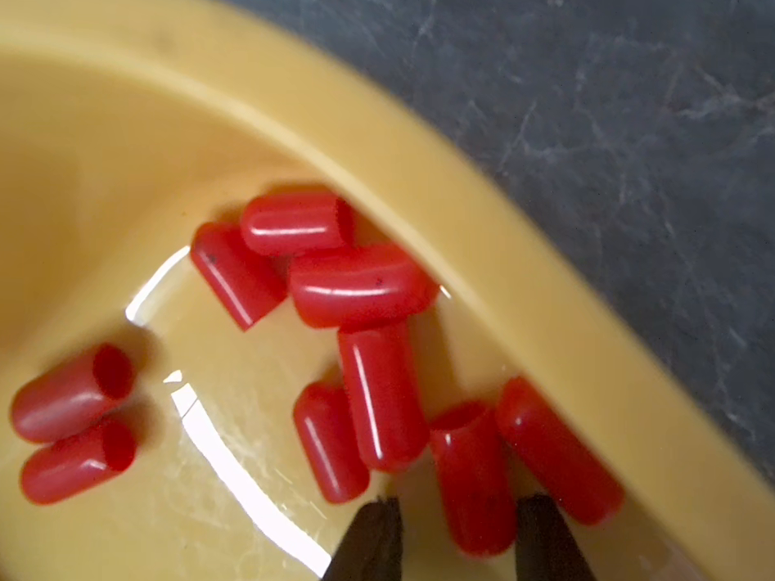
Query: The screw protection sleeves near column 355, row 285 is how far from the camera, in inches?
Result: 3.4
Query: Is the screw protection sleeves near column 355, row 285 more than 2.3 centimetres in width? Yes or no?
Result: No
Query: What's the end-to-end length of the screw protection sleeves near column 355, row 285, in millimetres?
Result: 22
